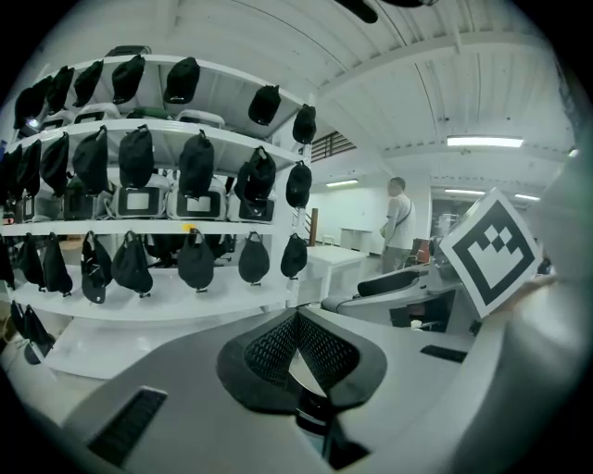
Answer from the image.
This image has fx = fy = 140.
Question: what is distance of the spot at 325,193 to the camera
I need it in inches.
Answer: 196.3 inches.

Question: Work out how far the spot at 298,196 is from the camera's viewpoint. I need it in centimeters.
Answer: 73.8 centimeters.

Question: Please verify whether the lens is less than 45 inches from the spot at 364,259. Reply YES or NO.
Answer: NO.

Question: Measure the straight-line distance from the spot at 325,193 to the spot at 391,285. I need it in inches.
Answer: 206.2 inches.

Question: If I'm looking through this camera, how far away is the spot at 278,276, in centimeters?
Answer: 110.7 centimeters.

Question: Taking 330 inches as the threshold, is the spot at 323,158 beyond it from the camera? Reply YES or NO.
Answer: NO.

